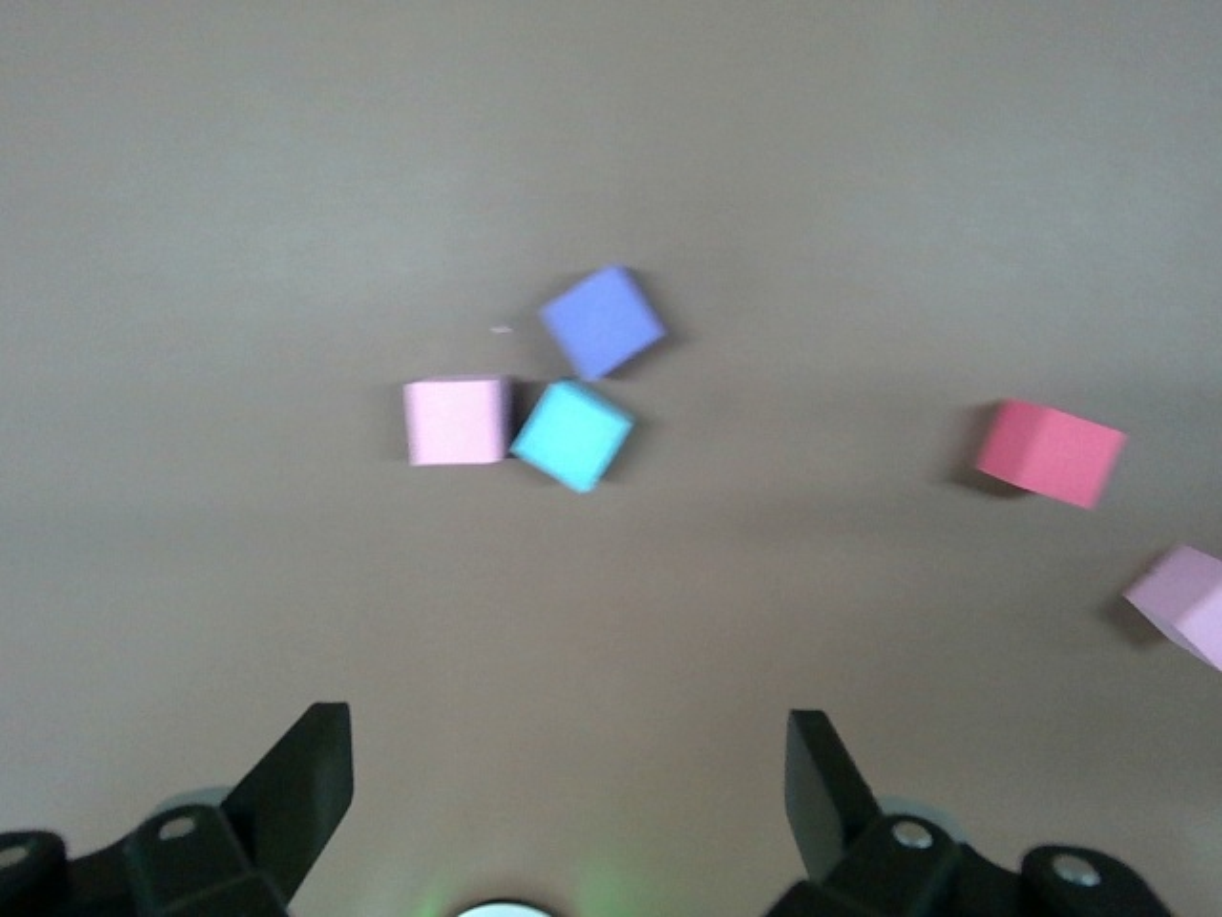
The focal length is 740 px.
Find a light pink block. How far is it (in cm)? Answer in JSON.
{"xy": [455, 415], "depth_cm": 53.6}
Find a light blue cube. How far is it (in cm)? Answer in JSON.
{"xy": [575, 430], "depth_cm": 53.2}
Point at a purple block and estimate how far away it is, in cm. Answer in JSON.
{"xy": [600, 323], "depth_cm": 51.3}
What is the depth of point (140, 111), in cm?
54.1
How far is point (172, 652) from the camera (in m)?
0.633
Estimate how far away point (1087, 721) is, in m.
0.641
